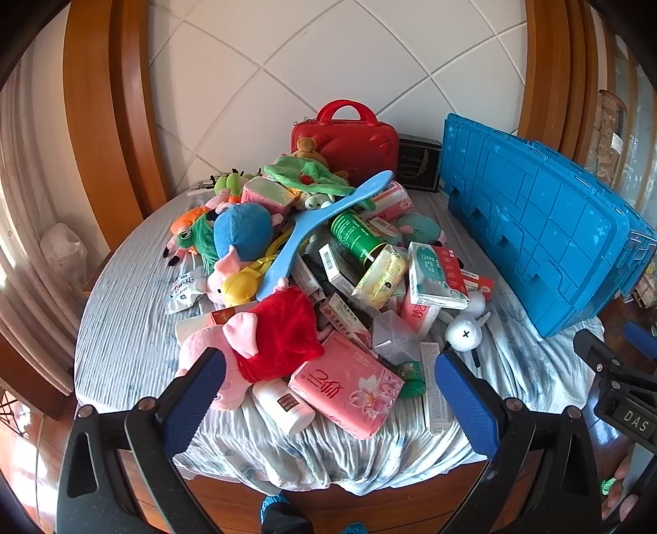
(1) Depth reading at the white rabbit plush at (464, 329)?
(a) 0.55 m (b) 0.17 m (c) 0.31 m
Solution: (c) 0.31 m
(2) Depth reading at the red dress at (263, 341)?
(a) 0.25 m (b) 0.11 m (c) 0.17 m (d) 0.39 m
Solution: (a) 0.25 m
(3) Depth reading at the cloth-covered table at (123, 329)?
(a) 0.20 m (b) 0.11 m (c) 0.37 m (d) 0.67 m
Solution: (c) 0.37 m
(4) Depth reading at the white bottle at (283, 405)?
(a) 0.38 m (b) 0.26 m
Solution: (b) 0.26 m
